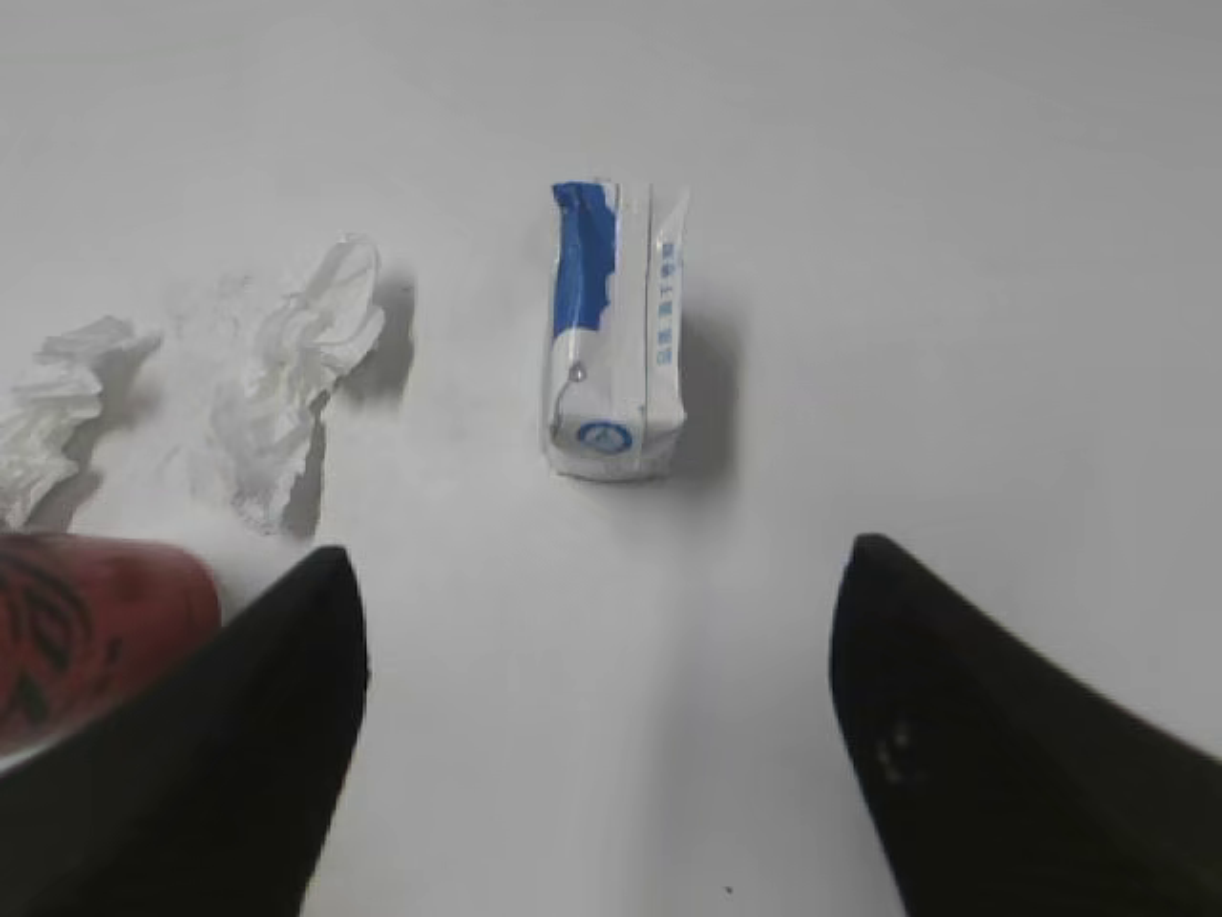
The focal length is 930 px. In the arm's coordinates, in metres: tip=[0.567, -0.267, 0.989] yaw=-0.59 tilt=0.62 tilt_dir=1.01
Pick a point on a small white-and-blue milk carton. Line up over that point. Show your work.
Small white-and-blue milk carton: at (613, 327)
Going straight down, the gripper lands at: (608, 609)
Gap right in the picture ≈ 0.002 m
Gap up in the picture ≈ 0.067 m
Picture right, in the arm's axes = (cos(yaw), sin(yaw)) = (cos(-0.59), sin(-0.59)) = (0.831, -0.556)
Picture up, in the arm's axes = (-sin(yaw), cos(yaw)) = (0.556, 0.831)
Move = gap right · picture right + gap up · picture up = 0.002 · (0.831, -0.556) + 0.067 · (0.556, 0.831) = (0.039, 0.055) m
Goal = tip + move = (0.567, -0.267) + (0.039, 0.055) = (0.606, -0.212) m
Distance to move = √(0.039² + 0.055²) = 0.067 m
Lined up already (within 0.02 m)? 0.067 ≥ 0.02, so no
